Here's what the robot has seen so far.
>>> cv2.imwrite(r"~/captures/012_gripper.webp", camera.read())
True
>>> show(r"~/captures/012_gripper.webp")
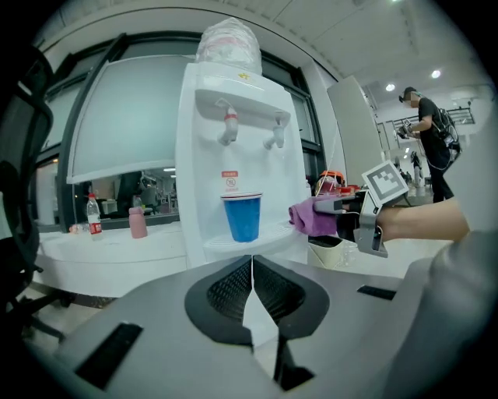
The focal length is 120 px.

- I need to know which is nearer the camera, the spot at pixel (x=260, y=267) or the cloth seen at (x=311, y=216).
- Going with the spot at pixel (x=260, y=267).
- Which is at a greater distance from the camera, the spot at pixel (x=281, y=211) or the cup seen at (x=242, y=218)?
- The spot at pixel (x=281, y=211) is further away.
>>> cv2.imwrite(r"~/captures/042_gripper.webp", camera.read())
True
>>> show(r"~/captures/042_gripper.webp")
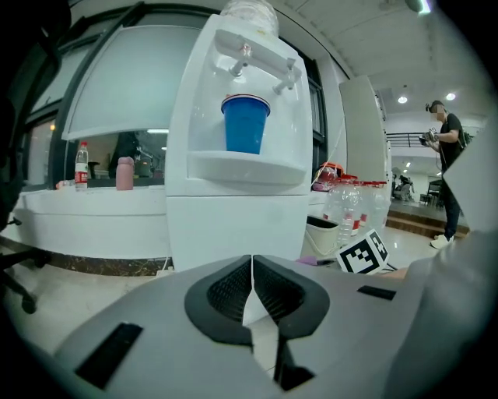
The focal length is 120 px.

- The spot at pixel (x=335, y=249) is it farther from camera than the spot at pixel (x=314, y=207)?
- No.
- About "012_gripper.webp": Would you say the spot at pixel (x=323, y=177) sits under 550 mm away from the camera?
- No.
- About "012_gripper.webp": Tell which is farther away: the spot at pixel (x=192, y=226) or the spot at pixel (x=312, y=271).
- That's the spot at pixel (x=192, y=226).
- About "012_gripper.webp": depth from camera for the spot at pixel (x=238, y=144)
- 239 mm or so.
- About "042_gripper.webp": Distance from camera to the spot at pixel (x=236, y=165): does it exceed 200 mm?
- No.
